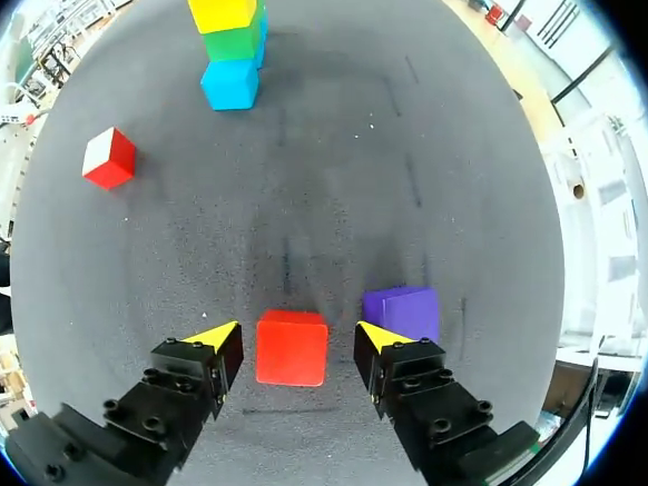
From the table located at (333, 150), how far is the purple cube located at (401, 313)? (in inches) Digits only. 3.9
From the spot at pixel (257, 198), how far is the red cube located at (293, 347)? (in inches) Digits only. 3.2
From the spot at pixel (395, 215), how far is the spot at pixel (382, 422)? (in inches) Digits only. 5.1
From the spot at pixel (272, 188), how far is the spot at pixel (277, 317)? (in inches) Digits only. 2.8
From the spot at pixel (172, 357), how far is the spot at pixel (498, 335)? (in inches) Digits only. 7.6
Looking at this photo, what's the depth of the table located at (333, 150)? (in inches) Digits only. 5.3
